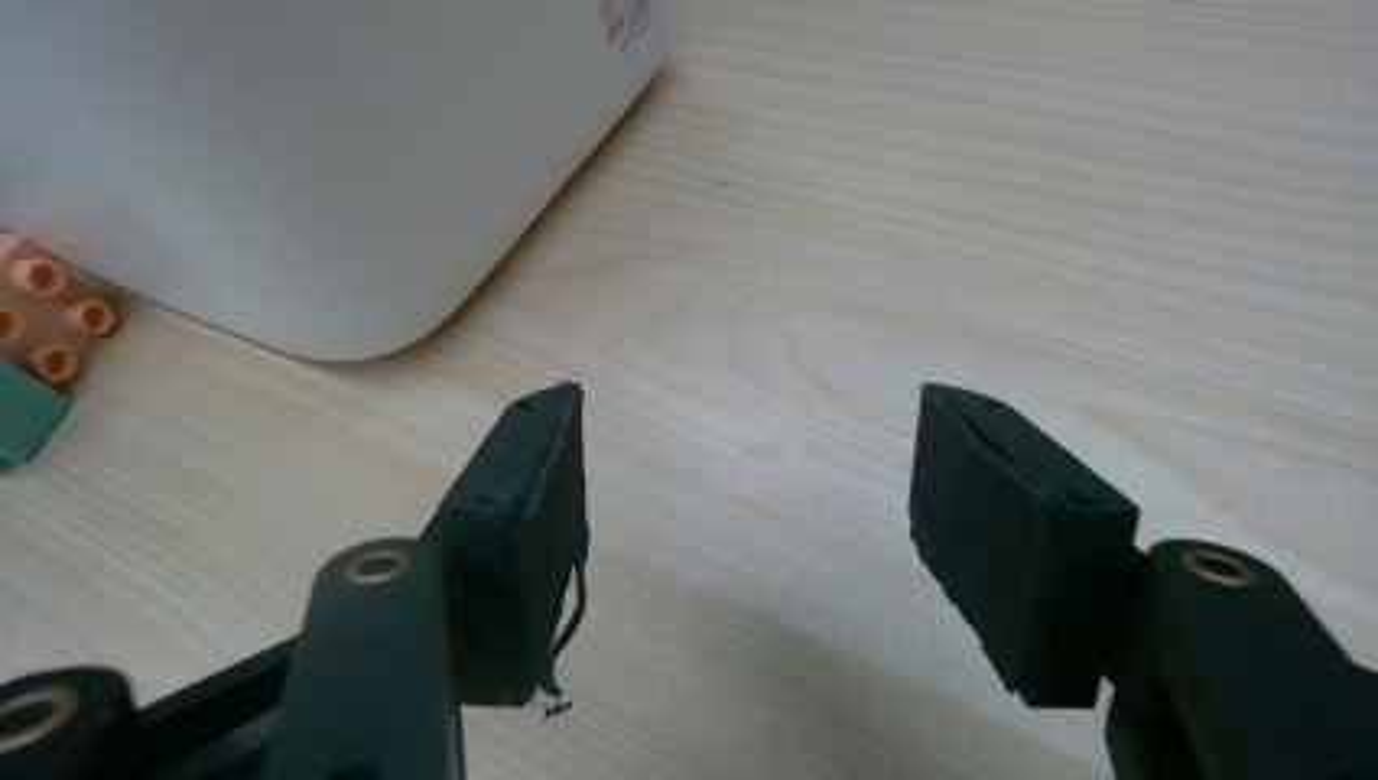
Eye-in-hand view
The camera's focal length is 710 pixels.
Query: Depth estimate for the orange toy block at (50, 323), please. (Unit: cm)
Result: 19.1
